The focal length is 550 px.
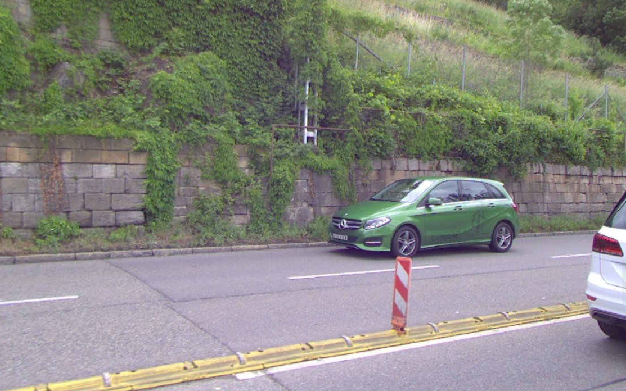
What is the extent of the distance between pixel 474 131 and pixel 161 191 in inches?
351

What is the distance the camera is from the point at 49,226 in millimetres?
9700

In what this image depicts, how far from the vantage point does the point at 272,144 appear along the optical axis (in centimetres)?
1299

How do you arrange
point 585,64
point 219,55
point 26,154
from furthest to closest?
point 585,64
point 219,55
point 26,154

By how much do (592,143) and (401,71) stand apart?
6.97m

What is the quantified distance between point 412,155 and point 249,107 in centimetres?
444

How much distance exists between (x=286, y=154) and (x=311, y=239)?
2007 millimetres

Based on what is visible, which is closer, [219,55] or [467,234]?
[467,234]

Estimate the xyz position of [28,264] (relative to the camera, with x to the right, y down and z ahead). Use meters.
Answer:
(-4.59, 1.08, 8.76)

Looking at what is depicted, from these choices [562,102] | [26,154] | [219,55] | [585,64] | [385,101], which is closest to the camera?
[26,154]

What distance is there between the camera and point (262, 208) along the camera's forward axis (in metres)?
12.2

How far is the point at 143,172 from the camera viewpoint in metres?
10.8

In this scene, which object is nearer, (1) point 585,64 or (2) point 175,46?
(2) point 175,46

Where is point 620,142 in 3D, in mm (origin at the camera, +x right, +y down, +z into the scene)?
(10780, -1814, 20022)

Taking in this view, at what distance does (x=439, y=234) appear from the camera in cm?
1120

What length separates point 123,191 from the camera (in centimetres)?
1065

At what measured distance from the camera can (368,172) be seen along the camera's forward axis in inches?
539

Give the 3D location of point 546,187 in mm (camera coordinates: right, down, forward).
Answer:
(7141, -229, 17370)

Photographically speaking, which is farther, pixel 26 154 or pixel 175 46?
pixel 175 46

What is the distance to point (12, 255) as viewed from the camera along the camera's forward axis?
890 cm

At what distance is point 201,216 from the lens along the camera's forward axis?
37.6 feet

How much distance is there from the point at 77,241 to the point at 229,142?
4007 millimetres

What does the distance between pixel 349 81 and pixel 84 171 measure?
302 inches
